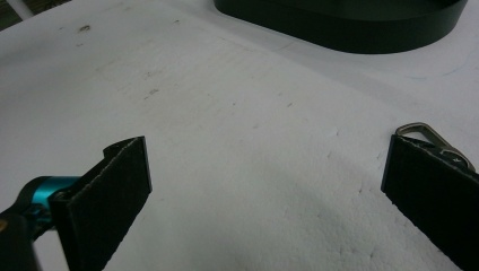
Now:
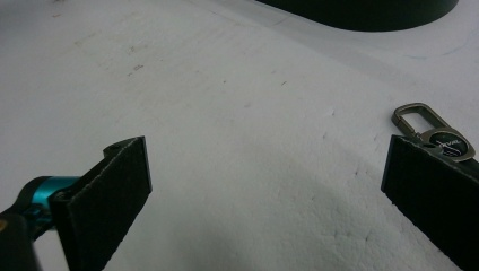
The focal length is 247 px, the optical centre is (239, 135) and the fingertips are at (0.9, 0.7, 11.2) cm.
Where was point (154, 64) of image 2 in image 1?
[168, 89]
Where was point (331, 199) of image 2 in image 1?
[336, 216]
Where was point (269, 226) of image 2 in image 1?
[277, 242]
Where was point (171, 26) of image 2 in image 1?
[184, 52]
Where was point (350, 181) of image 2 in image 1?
[354, 199]
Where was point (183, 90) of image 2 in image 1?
[195, 113]
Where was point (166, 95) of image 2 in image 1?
[180, 117]
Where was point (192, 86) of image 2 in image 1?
[204, 108]
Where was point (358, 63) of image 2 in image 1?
[361, 85]
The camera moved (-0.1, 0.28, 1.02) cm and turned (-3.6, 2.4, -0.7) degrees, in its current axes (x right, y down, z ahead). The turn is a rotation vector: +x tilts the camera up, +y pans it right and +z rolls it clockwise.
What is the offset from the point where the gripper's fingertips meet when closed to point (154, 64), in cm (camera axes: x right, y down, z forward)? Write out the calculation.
Same point in image 1: (168, 89)
Lens distortion: small
Without the rotation = (168, 89) rotated by (3.6, -2.4, 0.7) degrees = (156, 71)
Disparity in y = 71 - 64 = 7 px, too small to triangulate
Depth ≈ 21.1 cm
Right of the camera = (x - centre x) · depth / focal length = (154 - 239) · 21.1 / 247 = -7.3 cm
Down from the camera = (y - centre y) · depth / focal length = (64 - 135) · 21.1 / 247 = -6.1 cm
From the fingertips = (right, down, depth) - fingertips = (-7.3, -6.1, 21.1) - (0.9, 0.7, 11.2) = (-8.2, -6.8, 9.9) cm
Between the fingers? no
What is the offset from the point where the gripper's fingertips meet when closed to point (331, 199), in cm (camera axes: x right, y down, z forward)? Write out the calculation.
Same point in image 1: (336, 216)
Lens distortion: small
Without the rotation = (336, 216) rotated by (3.6, -2.4, 0.7) degrees = (322, 199)
Disparity in x = 322 - 331 = -9 px, too small to triangulate
Depth ≈ 12.3 cm
Right of the camera = (x - centre x) · depth / focal length = (331 - 239) · 12.3 / 247 = 4.6 cm
Down from the camera = (y - centre y) · depth / focal length = (199 - 135) · 12.3 / 247 = 3.2 cm
From the fingertips = (right, down, depth) - fingertips = (4.6, 3.2, 12.3) - (0.9, 0.7, 11.2) = (3.7, 2.5, 1.1) cm
Between the fingers? no
